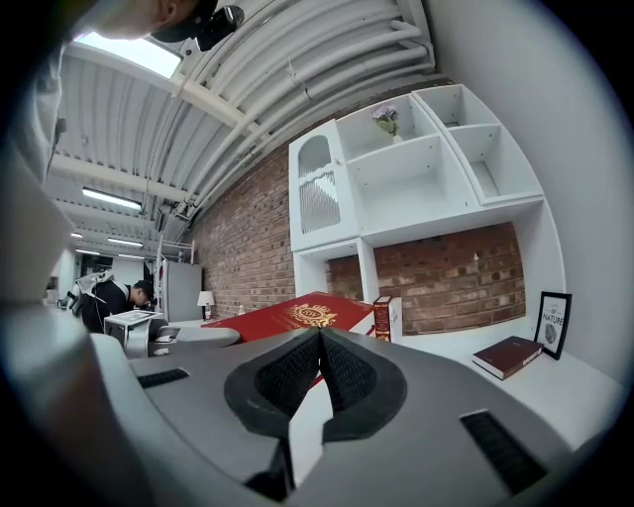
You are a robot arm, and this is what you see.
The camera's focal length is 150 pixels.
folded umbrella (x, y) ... Not visible.
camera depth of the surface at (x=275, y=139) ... 1288 millimetres.
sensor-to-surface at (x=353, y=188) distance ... 549 millimetres.
